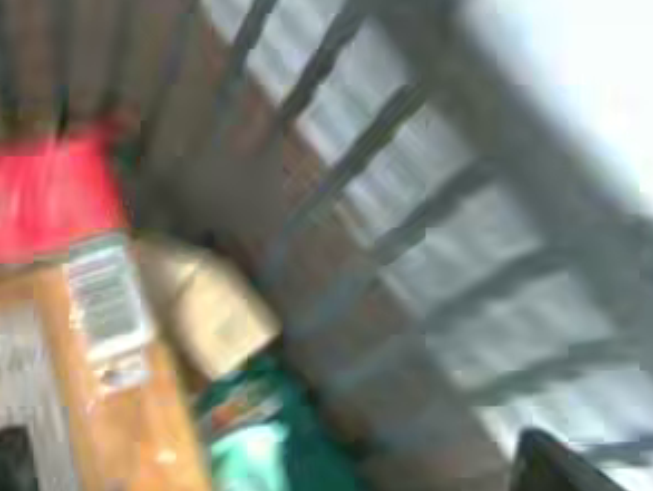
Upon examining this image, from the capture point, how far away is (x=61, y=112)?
15.41 inches

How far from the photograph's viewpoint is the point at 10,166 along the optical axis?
0.327 meters

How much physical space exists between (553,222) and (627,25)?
0.301 ft

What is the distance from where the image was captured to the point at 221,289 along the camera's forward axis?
35.1 cm

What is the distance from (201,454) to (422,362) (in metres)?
0.107

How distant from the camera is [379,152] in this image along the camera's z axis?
29.6 centimetres

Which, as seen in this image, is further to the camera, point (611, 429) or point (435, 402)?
point (435, 402)

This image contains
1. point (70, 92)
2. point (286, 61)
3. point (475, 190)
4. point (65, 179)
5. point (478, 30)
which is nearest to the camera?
point (478, 30)

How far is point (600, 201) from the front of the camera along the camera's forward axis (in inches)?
9.44

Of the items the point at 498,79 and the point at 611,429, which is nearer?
the point at 498,79

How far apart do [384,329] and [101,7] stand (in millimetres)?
207

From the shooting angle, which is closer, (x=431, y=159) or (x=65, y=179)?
(x=431, y=159)

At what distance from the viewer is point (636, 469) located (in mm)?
272

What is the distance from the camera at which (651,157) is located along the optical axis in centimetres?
29.4

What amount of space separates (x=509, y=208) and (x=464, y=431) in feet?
0.406

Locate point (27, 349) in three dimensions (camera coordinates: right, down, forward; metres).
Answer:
(-0.129, 0.044, 0.306)

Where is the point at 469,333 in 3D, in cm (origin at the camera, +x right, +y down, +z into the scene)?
(5.8, 3.6, 30.8)

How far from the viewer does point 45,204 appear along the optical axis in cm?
32.6

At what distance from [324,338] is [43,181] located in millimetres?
162

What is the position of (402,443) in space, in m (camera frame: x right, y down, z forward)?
(0.037, 0.098, 0.373)

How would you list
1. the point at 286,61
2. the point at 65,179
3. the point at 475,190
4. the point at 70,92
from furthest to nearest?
1. the point at 70,92
2. the point at 65,179
3. the point at 286,61
4. the point at 475,190

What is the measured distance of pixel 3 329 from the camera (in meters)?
0.306

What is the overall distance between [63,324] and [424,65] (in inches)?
7.40
